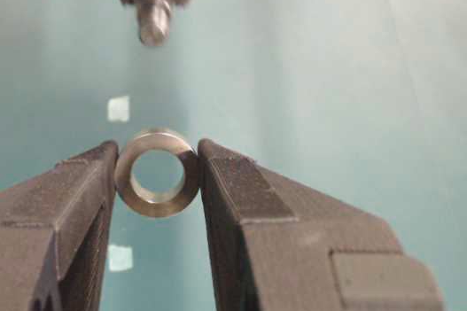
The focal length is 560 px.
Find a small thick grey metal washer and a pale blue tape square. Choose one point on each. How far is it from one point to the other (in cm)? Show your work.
Small thick grey metal washer: at (158, 172), depth ≈ 29.0 cm
Pale blue tape square: at (119, 108), depth ≈ 30.5 cm
Difference across the image ≈ 4.0 cm
Depth difference = 30.5 − 29.0 = 1.5 cm
Straight-line distance = √(difference across the image² + depth difference²) = √(4.0² + 1.5²) = 4.3 cm
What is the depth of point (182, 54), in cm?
32.5
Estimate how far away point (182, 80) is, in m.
0.316
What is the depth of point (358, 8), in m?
0.351
